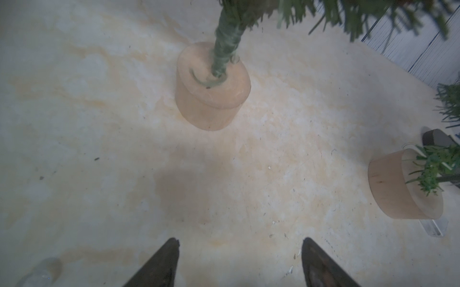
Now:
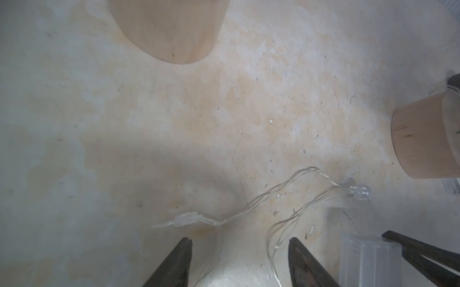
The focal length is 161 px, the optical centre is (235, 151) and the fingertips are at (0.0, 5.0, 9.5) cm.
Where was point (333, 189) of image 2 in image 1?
[317, 221]
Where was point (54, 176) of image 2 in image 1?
[138, 198]
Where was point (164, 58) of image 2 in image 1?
[203, 128]
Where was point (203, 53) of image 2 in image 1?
[226, 124]
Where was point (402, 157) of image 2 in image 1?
[378, 198]
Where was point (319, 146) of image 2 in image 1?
[305, 187]
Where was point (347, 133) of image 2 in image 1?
[329, 177]
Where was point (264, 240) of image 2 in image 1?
[262, 255]
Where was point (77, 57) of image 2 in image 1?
[157, 129]
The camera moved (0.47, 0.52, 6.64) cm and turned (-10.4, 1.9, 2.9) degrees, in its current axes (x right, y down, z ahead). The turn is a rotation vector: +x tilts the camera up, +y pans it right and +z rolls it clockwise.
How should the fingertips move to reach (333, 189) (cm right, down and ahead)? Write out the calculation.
Same point in image 1: (317, 221)
Lens distortion: small
With the camera's turn undone = (317, 221) rotated by (10.4, -1.9, -2.9) degrees = (309, 184)
Disparity in x = 309 - 333 = -24 px
Pixels from centre = 309 - 235 = 74 px
Depth = (focal length * move right - pixels from centre * move ahead) / disparity = (161 * 0.47 - 74 * 6.64) / (-24) = (75.67 - 491.36) / (-24) = -415.69 / (-24) = 17.3 cm
Right of the camera ≈ 10.5 cm
Down from the camera ≈ 3.8 cm
From the fingertips = (right, down, depth) - fingertips = (10.5, 3.8, 17.3) - (0.0, 5.0, 9.5) = (10.5, -1.2, 7.8) cm
Between the fingers? no
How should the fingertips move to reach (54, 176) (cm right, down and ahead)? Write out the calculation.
Same point in image 1: (138, 198)
Lens distortion: small
With the camera's turn undone = (138, 198) rotated by (10.4, -1.9, -2.9) degrees = (136, 173)
Disparity in x = 136 - 54 = 82 px
Pixels from centre = 136 - 235 = -99 px
Depth = (focal length * move right - pixels from centre * move ahead) / disparity = (161 * 0.47 - (-99) * 6.64) / 82 = (75.67 - (-657.36)) / 82 = 733.03 / 82 = 8.9 cm
Right of the camera ≈ -10.1 cm
Down from the camera ≈ 1.2 cm
From the fingertips = (right, down, depth) - fingertips = (-10.1, 1.2, 8.9) - (0.0, 5.0, 9.5) = (-10.1, -3.8, -0.6) cm
Between the fingers? no
